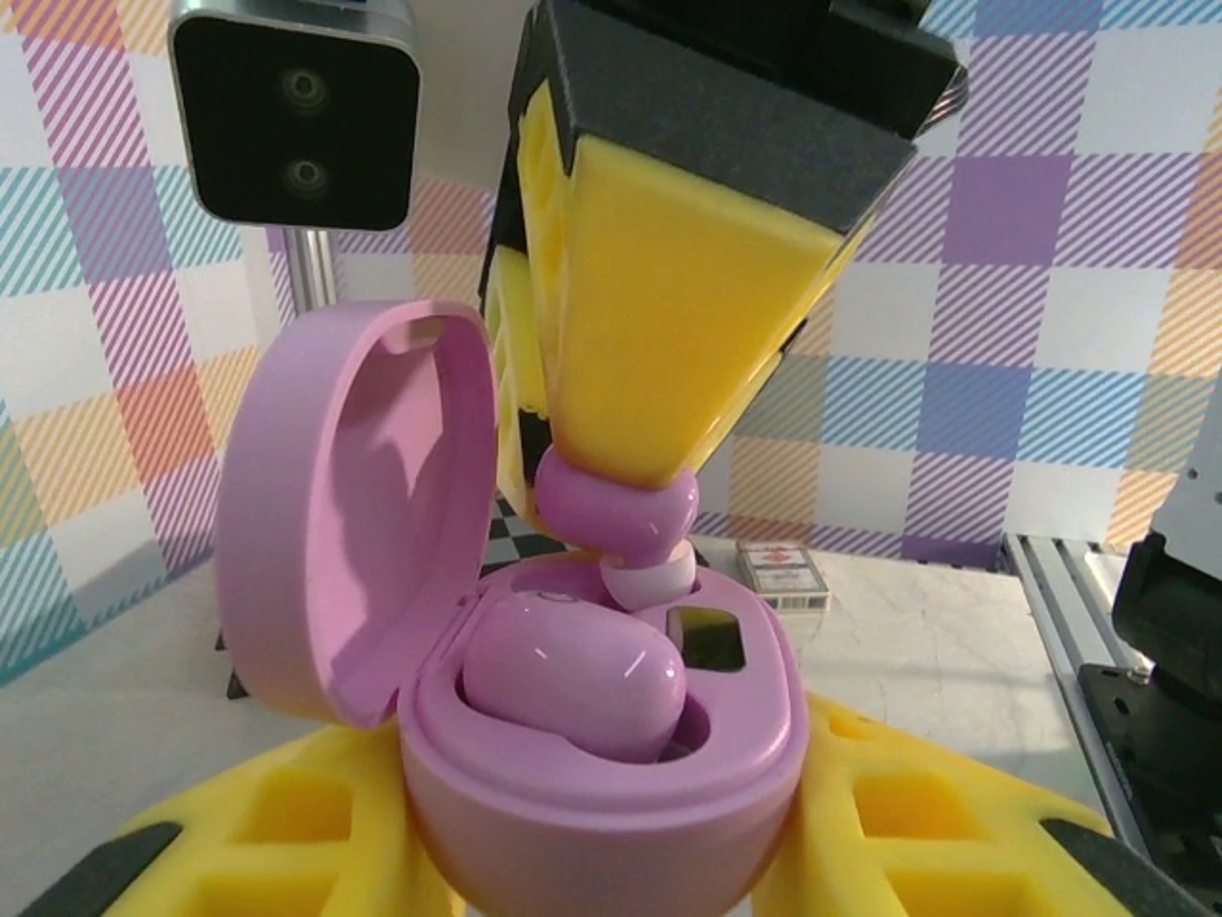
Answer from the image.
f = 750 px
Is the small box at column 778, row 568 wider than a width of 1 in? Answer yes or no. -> Yes
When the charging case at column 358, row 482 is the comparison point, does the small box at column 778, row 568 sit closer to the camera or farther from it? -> Farther
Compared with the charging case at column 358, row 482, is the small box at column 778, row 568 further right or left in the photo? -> Right
